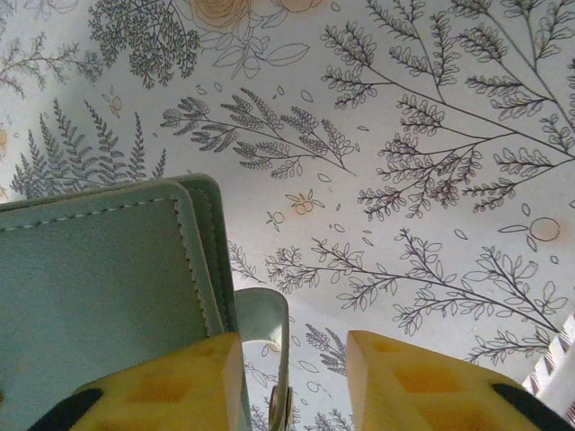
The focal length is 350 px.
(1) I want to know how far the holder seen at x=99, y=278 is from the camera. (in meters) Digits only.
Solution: 0.07
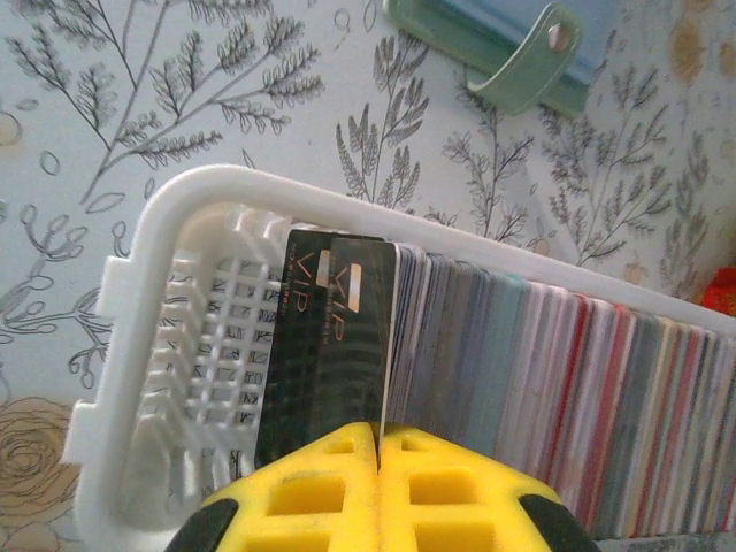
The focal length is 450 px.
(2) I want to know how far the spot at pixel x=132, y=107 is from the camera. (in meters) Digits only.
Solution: 0.13
